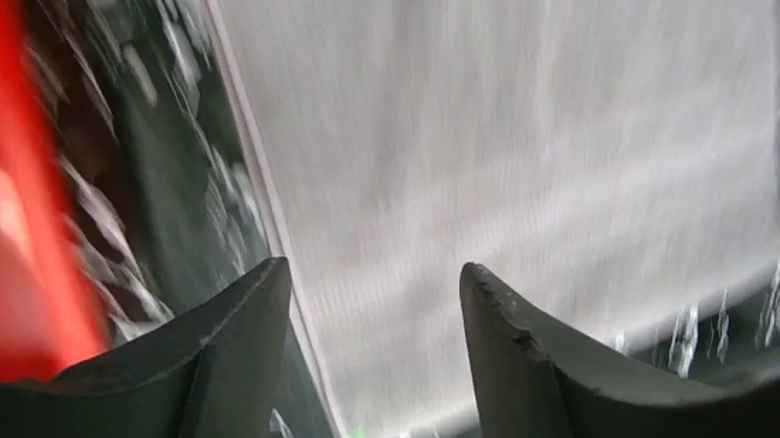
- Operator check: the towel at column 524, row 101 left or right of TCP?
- To center on the towel, the arm must translate right.
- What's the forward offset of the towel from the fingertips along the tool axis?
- Projected onto the approach axis, the distance from the fingertips to the towel comes to 6.6 inches.
